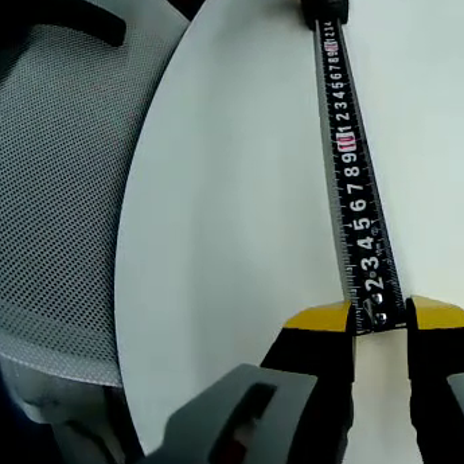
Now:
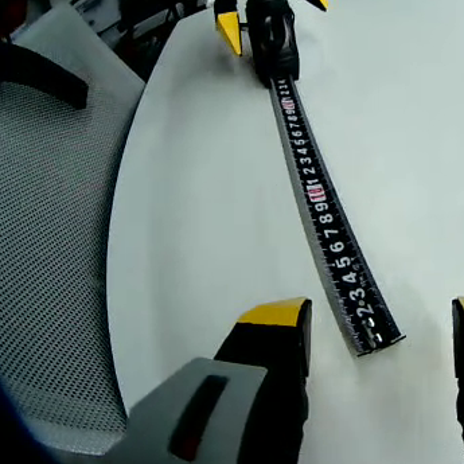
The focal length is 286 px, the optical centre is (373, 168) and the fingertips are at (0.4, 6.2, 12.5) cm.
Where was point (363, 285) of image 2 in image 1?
[379, 254]
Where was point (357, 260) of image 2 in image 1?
[377, 223]
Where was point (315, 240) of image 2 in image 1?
[335, 194]
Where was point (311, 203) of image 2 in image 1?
[338, 153]
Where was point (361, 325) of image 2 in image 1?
[366, 301]
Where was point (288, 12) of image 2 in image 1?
out of view
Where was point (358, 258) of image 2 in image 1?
[378, 222]
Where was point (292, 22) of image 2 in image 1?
out of view
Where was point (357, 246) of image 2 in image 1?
[379, 208]
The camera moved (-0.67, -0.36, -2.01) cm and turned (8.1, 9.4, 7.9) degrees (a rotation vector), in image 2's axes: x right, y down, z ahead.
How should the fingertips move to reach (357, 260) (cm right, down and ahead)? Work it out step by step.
In image 1: (377, 223)
Lens distortion: small
With the camera's turn undone = (377, 223) rotated by (-8.1, -9.4, -7.9) degrees = (340, 269)
Shift in x = 340 - 357 = -17 px
Pixels from centre = 340 - 373 = -33 px
Depth = (focal length × move right - pixels from centre × move ahead) / shift = (286 × (-0.67) - (-33) × (-2.01)) / (-17) = (-191.62 - 66.33) / (-17) = -257.95 / (-17) = 15.2 cm
Right of the camera ≈ -0.9 cm
Down from the camera ≈ 5.1 cm
Offset = (right, down, depth) - fingertips = (-0.9, 5.1, 15.2) - (0.4, 6.2, 12.5) = (-1.3, -1.1, 2.7) cm
If I closed now, would that point be between the fingertips? no
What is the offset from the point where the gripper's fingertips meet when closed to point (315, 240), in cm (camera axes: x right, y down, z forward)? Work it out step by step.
In image 1: (335, 194)
Lens distortion: too large to triangulate
Estimated depth ≈ 16.5 cm
Right of the camera ≈ -3.5 cm
Down from the camera ≈ 4.3 cm
Offset = (right, down, depth) - fingertips = (-3.5, 4.3, 16.5) - (0.4, 6.2, 12.5) = (-3.9, -1.9, 4.0) cm
If I closed now, would that point be between the fingertips? no
